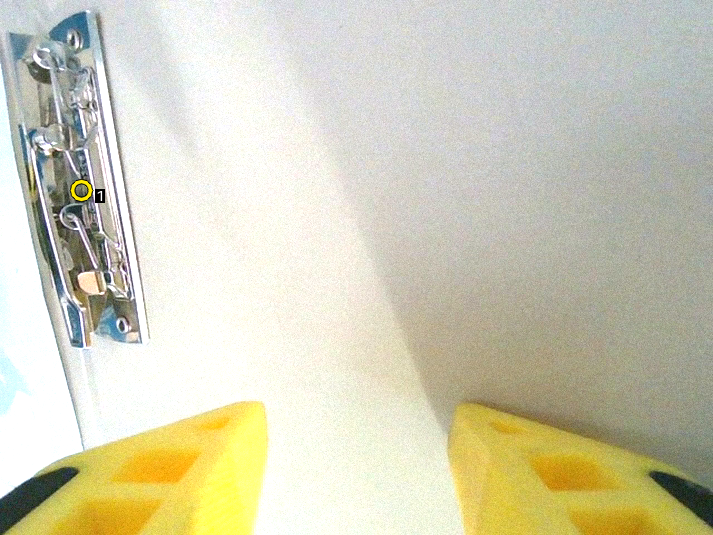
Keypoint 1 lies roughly 117mm from the fingertips.
